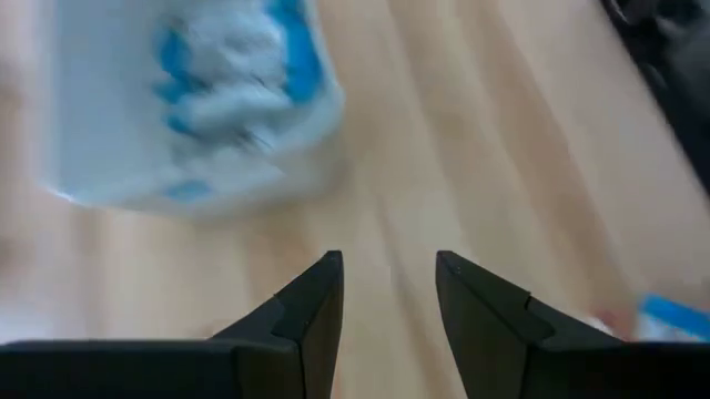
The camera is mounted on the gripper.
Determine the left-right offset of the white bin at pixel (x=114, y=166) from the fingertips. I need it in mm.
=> Relative to the jaws, the side-to-side position of the white bin is 146 millimetres left.
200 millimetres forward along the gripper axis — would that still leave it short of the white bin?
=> no
